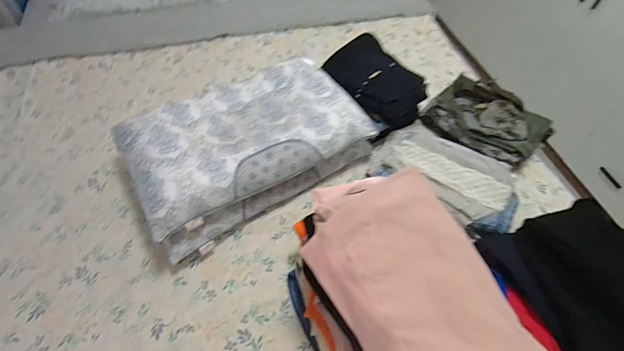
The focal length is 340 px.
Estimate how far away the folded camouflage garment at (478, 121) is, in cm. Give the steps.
Edge pixels: (435, 96), (542, 144)
Real span ~ 40.1 cm
Span in pixels = sqrt((542 - 435)**2 + (144 - 96)**2) = 117 px
Distance = focal length * real span / span in pixels = 340 * 40.1 / 117 = 116.5 cm
